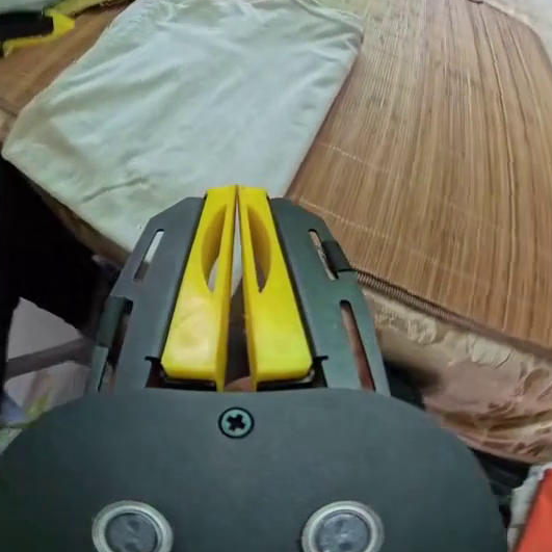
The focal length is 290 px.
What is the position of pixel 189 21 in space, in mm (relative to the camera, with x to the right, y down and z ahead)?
(-98, -293, 240)

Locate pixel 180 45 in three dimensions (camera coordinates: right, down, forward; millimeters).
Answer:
(-100, -242, 231)

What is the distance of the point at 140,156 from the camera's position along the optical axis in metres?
0.209

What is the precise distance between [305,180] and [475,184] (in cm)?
18.2

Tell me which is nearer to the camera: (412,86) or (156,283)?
(156,283)

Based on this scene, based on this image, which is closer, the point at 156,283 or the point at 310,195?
the point at 156,283

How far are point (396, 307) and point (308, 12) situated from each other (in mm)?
330

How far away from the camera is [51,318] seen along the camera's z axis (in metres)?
0.608

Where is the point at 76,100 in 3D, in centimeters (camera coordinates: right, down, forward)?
(-19.4, -16.1, 20.1)

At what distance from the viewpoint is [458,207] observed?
241mm

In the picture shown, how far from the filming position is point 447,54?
0.951ft

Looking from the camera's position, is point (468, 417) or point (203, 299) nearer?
point (203, 299)

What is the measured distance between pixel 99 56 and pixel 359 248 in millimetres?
328

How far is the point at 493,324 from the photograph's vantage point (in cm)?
22.1

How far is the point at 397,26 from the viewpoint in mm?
292

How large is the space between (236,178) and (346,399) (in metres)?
0.191

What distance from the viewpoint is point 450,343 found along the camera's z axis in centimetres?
21.9

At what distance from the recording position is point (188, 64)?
0.228 metres

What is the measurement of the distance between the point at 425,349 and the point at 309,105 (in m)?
0.232

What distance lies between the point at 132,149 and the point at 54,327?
632mm

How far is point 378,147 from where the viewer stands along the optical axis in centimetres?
24.6
